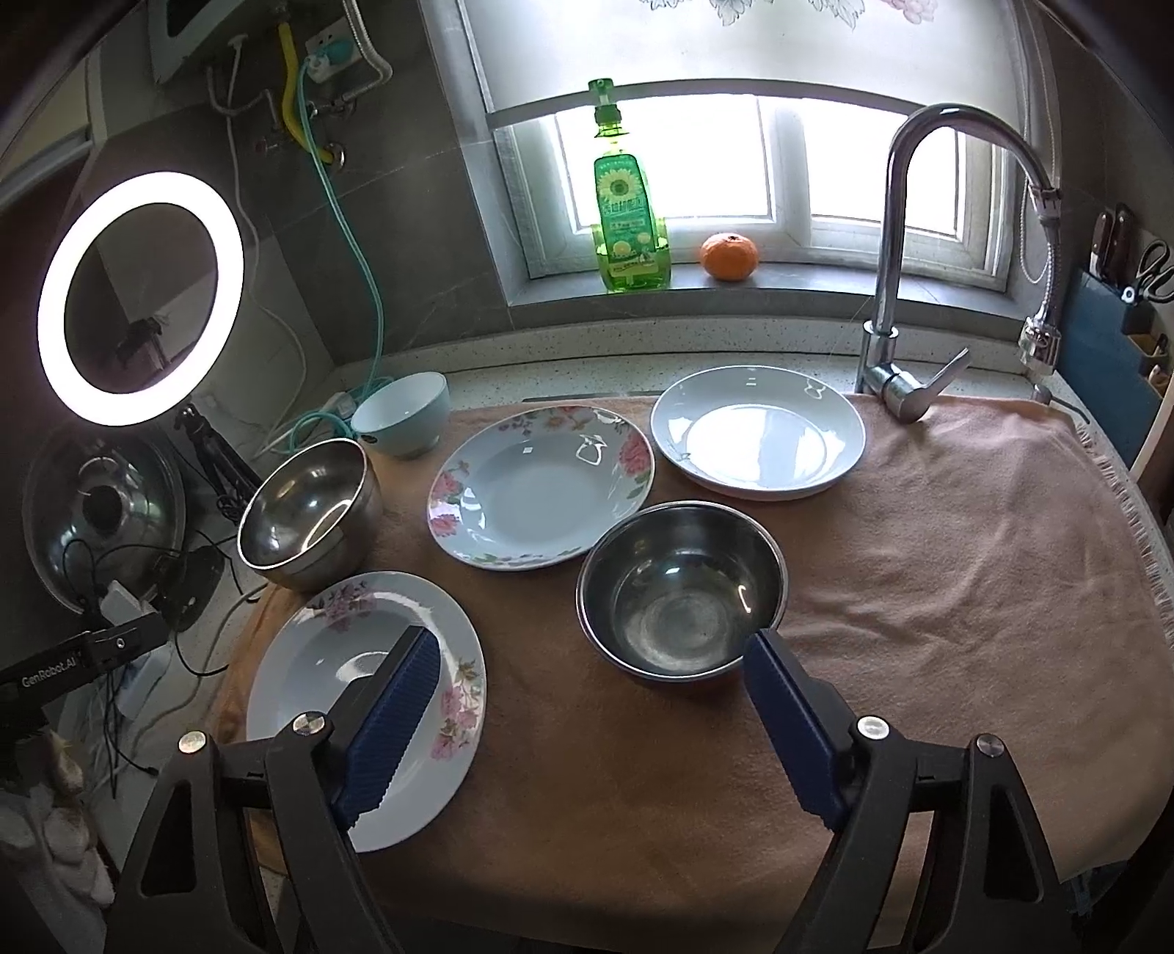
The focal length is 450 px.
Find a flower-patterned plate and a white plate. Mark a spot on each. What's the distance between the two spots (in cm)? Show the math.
Flower-patterned plate: pixel (527, 494), depth ≈ 37.2 cm
White plate: pixel (752, 432), depth ≈ 37.5 cm
Offset across the image ≈ 20.1 cm
Depth offset = 37.5 - 37.2 = 0.3 cm
Straight-line distance = √(offset across the image² + depth offset²) = √(20.1² + 0.3²) = 20.1 cm
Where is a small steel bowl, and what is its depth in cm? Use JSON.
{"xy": [307, 511], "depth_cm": 35.8}
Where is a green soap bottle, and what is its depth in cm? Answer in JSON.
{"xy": [629, 236], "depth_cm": 46.4}
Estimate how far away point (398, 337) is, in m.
0.628
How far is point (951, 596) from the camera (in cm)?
23.2
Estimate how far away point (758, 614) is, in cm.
23.0
